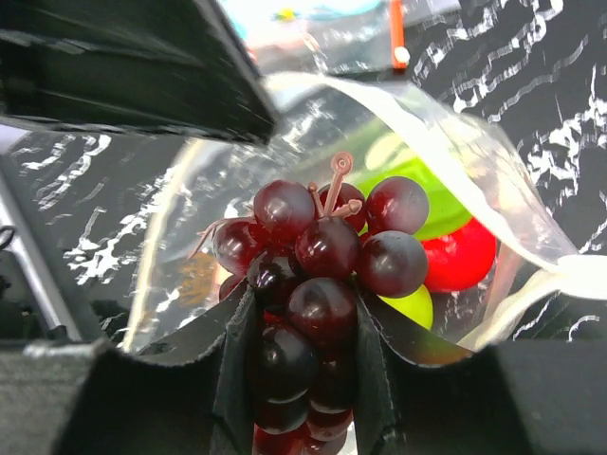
| viewer distance to the spot at (92, 197) | 44 centimetres |
| the spot at (24, 15) depth value | 9 centimetres |
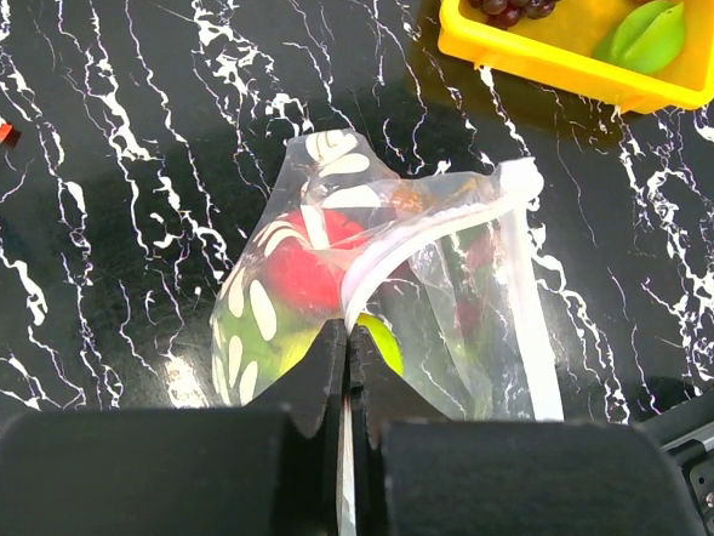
| viewer distance to the spot at (29, 69) | 37 centimetres |
| the spot at (156, 11) depth value | 39 centimetres |
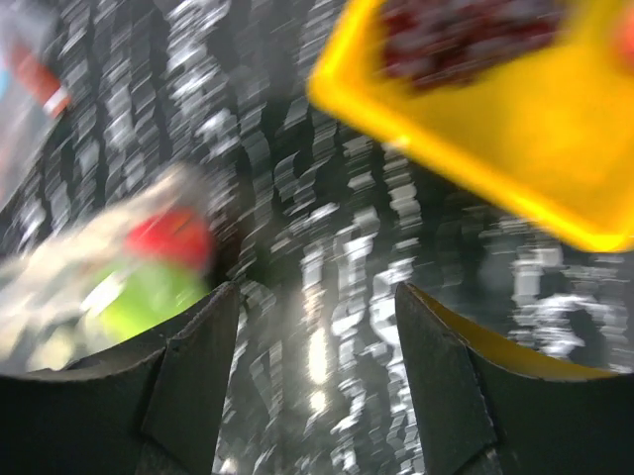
| viewer distance to the spot at (525, 171) | 31 centimetres |
| the spot at (196, 95) depth value | 41 centimetres |
